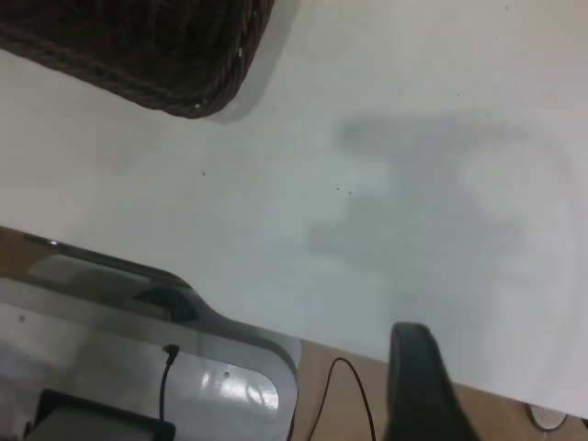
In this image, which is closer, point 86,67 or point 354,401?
point 86,67

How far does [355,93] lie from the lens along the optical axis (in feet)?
1.404

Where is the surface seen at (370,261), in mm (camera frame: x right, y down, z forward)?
(65, 29, 447)

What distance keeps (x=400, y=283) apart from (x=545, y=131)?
0.158m

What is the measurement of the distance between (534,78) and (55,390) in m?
0.734

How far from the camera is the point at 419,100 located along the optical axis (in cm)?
42.6

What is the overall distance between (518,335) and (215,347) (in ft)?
1.509

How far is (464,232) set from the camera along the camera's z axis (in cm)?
43.9

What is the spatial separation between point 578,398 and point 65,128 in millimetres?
464

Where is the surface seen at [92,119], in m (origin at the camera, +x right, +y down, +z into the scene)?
(-0.155, -0.083, 0.443)

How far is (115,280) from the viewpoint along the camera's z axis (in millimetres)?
974

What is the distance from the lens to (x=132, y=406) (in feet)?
2.618

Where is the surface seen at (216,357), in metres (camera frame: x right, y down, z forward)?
(-0.102, 0.186, 0.785)

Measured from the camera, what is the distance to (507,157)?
1.407 ft

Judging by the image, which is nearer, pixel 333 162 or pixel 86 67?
pixel 86 67

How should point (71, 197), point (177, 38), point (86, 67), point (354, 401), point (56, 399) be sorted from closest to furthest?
1. point (86, 67)
2. point (177, 38)
3. point (71, 197)
4. point (56, 399)
5. point (354, 401)

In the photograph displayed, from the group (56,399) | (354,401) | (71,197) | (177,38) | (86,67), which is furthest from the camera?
(354,401)

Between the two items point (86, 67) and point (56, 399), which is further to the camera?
point (56, 399)

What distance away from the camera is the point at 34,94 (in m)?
0.442

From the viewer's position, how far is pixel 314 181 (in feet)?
1.443

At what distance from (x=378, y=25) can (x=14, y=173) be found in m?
0.309

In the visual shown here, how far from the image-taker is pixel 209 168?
0.443m

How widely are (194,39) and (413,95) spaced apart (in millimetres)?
170
